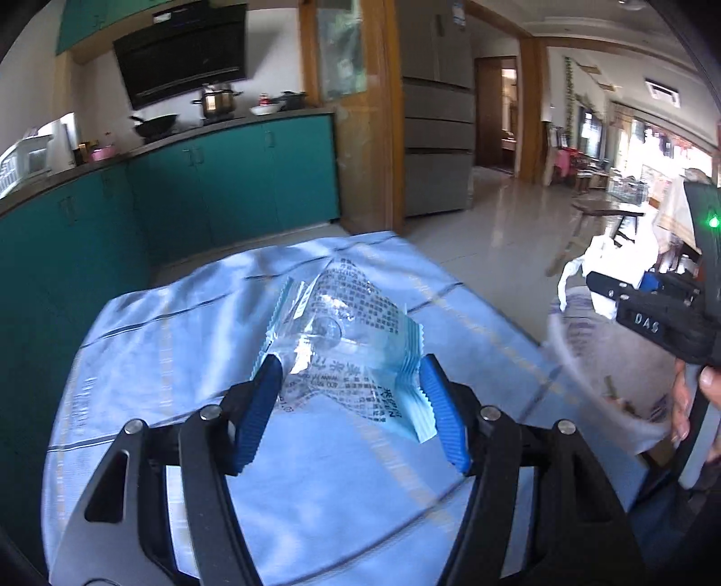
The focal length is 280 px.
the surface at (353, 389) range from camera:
4 in
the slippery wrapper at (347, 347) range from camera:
4 in
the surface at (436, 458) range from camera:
6 in
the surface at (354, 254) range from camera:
16 in
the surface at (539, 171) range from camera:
123 in
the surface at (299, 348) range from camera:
4 in
